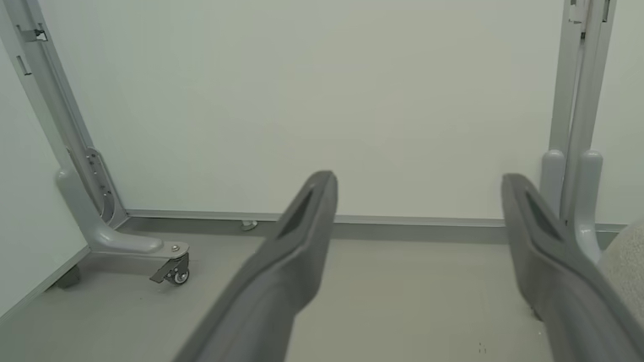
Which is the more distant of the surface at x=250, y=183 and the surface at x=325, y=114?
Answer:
Of the pair the surface at x=250, y=183 and the surface at x=325, y=114, the one farther out is the surface at x=250, y=183.
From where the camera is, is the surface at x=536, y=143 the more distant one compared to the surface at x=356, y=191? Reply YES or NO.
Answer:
NO
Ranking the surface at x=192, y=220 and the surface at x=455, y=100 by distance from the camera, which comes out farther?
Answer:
Of the two, the surface at x=192, y=220 and the surface at x=455, y=100, the farther is the surface at x=192, y=220.
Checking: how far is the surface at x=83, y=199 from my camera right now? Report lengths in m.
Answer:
Seen from the camera, the surface at x=83, y=199 lies at a depth of 0.902 m.
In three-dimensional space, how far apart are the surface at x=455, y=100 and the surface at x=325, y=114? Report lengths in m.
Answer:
The surface at x=455, y=100 and the surface at x=325, y=114 sit about 0.246 m from each other.
